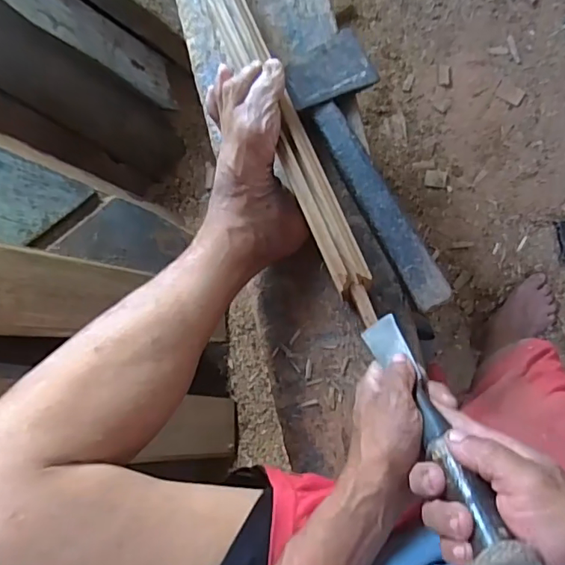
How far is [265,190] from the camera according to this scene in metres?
0.534

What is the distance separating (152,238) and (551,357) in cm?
70.6

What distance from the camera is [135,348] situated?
0.447 m

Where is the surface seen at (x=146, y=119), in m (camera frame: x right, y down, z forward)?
(-0.290, -0.347, 1.136)

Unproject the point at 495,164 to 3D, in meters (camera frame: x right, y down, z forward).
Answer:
(0.489, -0.269, 1.183)

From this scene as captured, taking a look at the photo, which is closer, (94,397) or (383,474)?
(383,474)

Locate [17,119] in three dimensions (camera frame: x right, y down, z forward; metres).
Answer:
(-0.438, -0.269, 0.889)

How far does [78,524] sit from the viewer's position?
35.9 cm

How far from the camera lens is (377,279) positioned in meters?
0.595

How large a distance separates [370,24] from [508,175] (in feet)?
1.555

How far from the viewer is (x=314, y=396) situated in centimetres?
59.5

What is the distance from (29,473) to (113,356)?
0.358 feet

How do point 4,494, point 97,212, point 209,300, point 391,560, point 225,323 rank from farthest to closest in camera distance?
point 225,323, point 97,212, point 209,300, point 391,560, point 4,494

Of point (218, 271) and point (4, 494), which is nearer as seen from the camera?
point (4, 494)

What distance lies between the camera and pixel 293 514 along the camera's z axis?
43.9 centimetres

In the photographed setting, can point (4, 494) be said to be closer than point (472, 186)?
Yes

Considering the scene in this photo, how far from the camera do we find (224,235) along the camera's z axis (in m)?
0.526

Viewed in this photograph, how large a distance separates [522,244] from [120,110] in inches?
35.96

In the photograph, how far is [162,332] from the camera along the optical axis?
46.7cm

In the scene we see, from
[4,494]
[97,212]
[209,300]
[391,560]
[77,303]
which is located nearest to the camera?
[4,494]

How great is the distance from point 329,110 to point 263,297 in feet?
0.753

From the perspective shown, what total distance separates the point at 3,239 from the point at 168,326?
380 millimetres

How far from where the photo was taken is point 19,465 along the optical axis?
36.3 centimetres
